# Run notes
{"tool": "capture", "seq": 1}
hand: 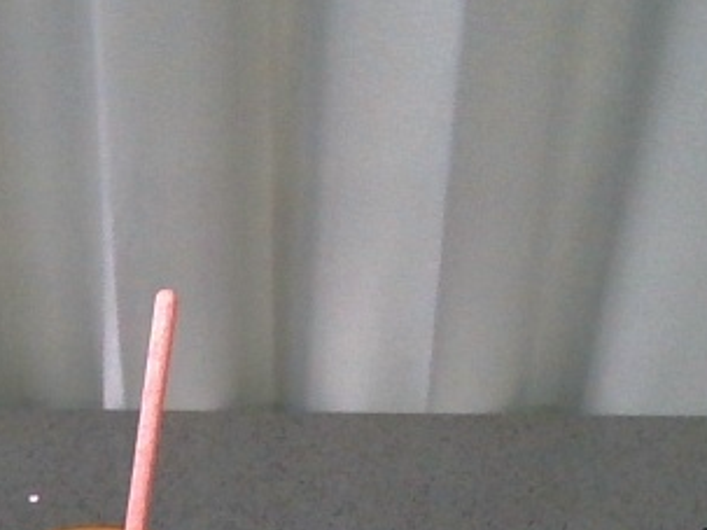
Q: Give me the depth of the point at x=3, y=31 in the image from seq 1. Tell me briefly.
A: Around 0.547 meters.
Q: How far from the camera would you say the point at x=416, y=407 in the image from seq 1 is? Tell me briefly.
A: 0.656 meters from the camera.
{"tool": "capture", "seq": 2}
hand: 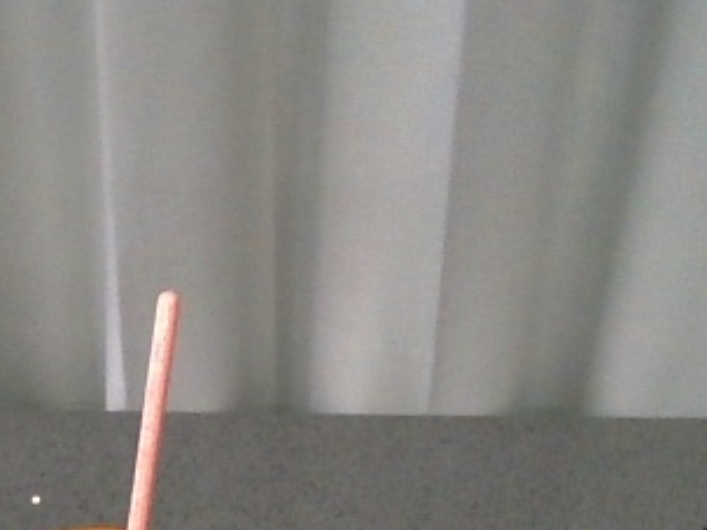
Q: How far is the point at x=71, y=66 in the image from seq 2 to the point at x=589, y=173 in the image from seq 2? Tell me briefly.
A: Somewhere around 0.328 meters.
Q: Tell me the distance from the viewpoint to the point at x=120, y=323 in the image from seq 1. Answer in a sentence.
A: The point at x=120, y=323 in the image from seq 1 sits about 0.602 meters away.
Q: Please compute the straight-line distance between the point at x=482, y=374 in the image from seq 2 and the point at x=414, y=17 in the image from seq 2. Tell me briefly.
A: ~0.249 meters
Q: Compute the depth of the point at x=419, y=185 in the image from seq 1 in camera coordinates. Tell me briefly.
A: Roughly 0.578 meters.
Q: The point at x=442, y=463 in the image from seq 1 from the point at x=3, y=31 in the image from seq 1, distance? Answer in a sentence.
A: It's about 0.383 meters.
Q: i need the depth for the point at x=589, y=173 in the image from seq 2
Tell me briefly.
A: 0.616 meters, roughly.
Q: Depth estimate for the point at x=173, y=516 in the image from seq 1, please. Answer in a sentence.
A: I'd say 0.534 meters.
